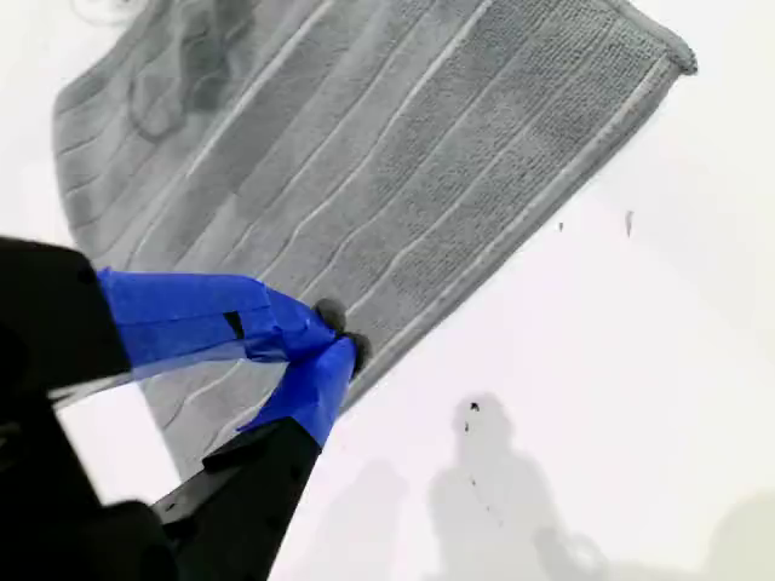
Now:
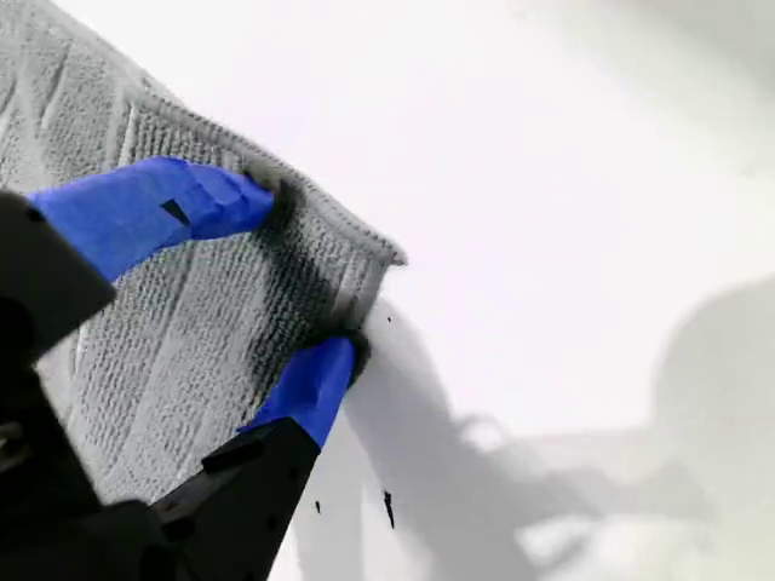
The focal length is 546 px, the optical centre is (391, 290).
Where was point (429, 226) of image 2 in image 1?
[711, 61]
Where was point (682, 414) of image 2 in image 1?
out of view
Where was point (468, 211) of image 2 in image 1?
[745, 51]
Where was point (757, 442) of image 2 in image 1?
out of view
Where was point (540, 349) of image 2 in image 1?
out of view
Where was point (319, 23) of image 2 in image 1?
out of view
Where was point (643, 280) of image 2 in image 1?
out of view
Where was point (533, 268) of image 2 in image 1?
out of view
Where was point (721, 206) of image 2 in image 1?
out of view
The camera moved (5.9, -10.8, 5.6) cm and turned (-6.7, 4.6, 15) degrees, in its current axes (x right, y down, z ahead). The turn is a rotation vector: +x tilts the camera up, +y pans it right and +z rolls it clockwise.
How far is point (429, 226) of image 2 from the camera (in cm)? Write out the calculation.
Same point in image 1: (711, 61)
Lens distortion: small
With the camera's turn undone = (711, 61) rotated by (6.7, -4.6, -15) degrees = (595, -80)
Shift in y = -80 - 226 = -306 px
Pixels from centre = -80 - 290 = -370 px
Depth = (focal length * move down - pixels from centre * move ahead) / shift = (546 * (-10.8) - (-370) * 5.6) / (-306) = (-5896.8 - (-2072)) / (-306) = -3824.8 / (-306) = 12.5 cm
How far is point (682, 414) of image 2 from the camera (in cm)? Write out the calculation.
Same point in image 1: out of view, so can't triangulate
Depth by eye: about 10.8 cm
